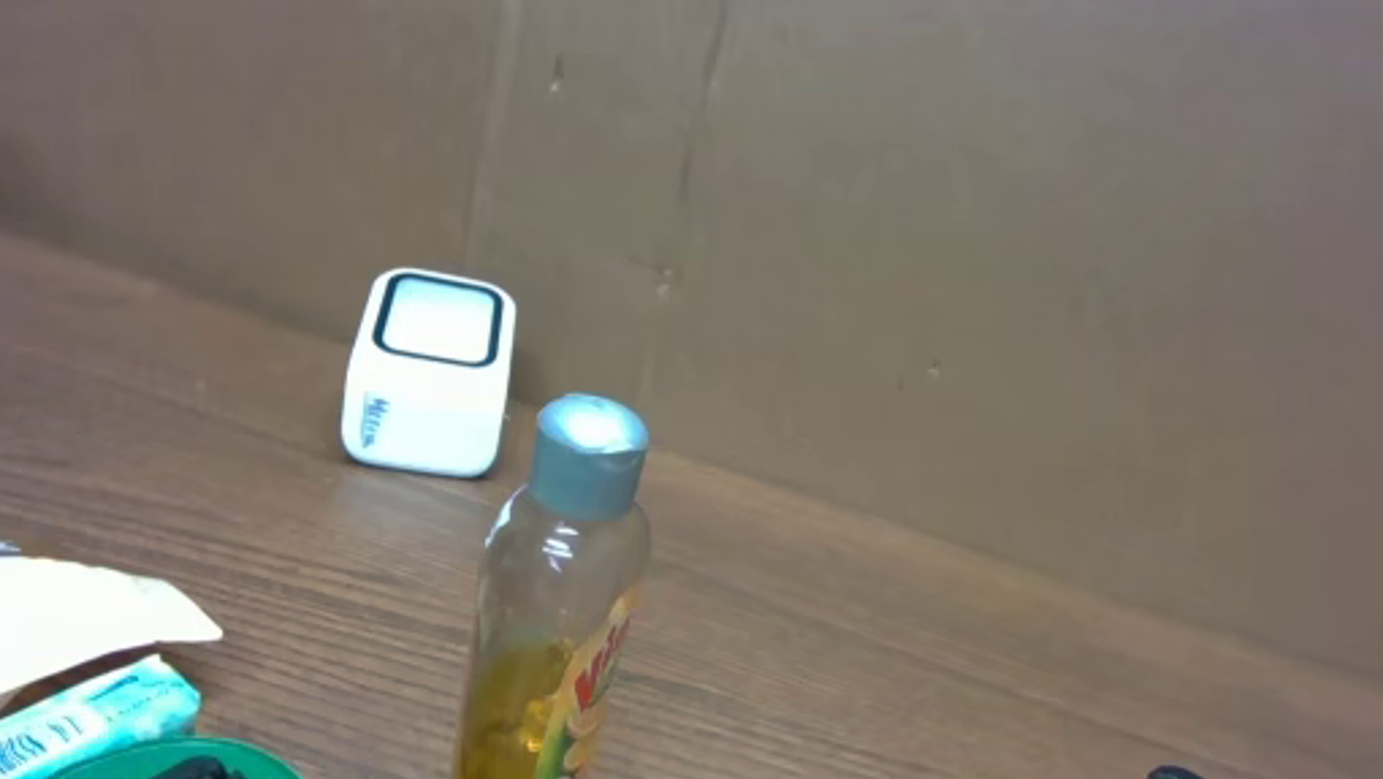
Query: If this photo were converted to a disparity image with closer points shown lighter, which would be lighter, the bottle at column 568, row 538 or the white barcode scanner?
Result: the bottle
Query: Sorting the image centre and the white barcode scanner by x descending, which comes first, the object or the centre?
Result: the centre
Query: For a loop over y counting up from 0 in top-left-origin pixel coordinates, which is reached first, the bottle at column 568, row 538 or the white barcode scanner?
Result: the white barcode scanner
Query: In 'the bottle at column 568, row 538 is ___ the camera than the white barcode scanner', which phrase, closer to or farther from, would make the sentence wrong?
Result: farther from
